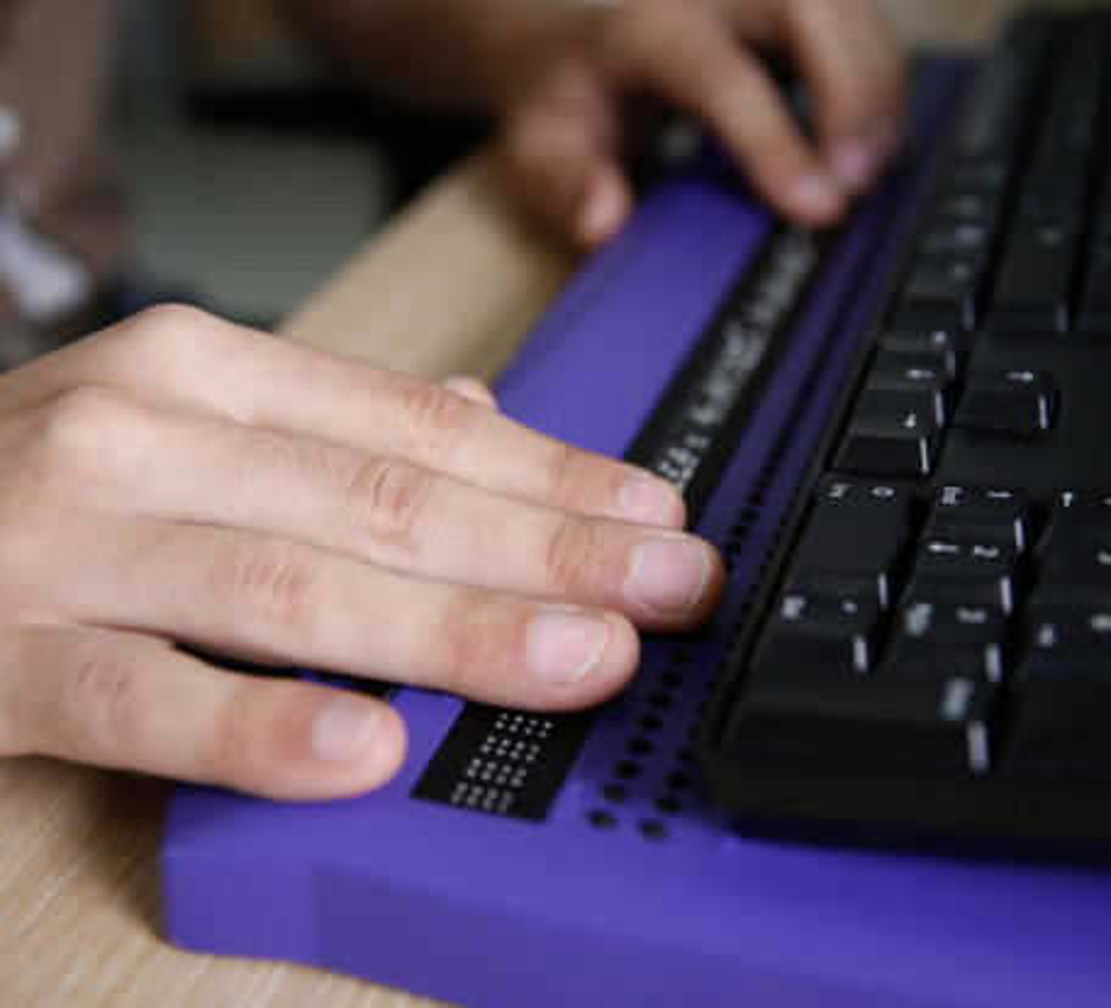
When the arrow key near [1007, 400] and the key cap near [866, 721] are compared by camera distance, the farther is the arrow key.
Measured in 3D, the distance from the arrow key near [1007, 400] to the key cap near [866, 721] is 8.4cm.
